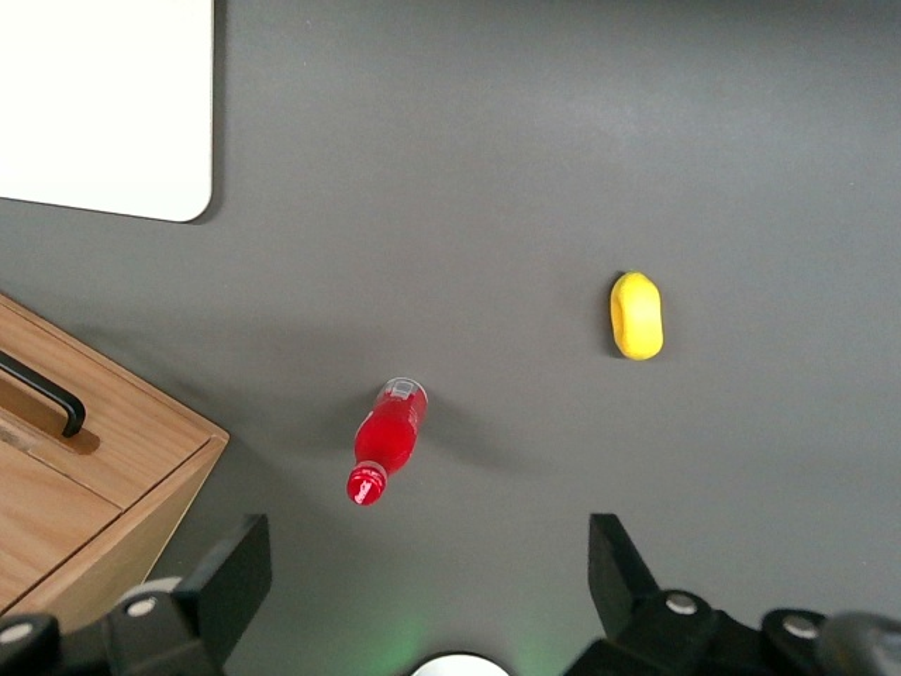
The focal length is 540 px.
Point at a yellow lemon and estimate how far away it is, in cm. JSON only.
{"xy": [637, 314], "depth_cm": 50.2}
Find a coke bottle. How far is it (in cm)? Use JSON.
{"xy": [390, 438], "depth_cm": 45.9}
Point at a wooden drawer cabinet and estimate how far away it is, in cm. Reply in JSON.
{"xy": [71, 466], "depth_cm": 44.2}
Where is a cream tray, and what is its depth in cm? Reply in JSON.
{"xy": [103, 103], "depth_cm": 51.3}
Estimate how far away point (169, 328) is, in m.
0.571
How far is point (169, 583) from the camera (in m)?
0.111
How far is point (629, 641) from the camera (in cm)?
8.6
